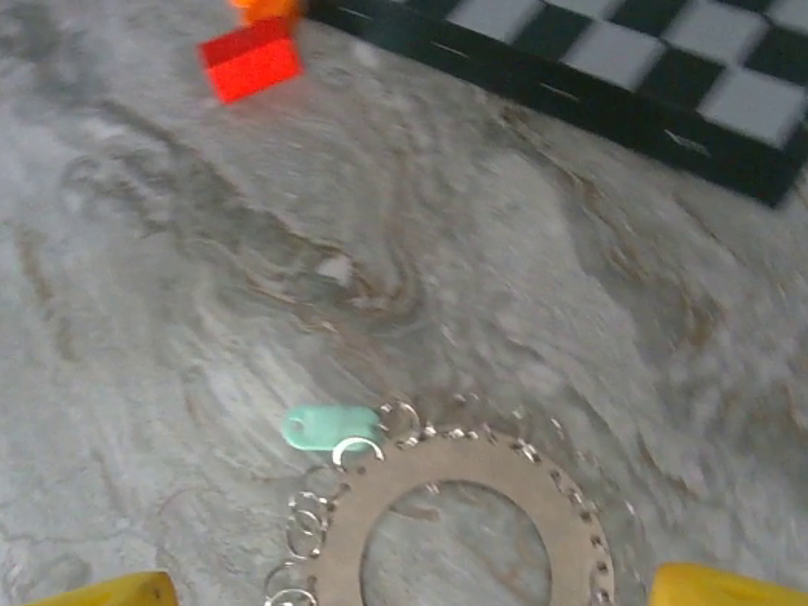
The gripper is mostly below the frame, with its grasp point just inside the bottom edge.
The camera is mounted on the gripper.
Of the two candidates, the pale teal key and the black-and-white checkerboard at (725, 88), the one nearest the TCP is the pale teal key.
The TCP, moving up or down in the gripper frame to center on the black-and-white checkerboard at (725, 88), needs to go 2.9 inches up.
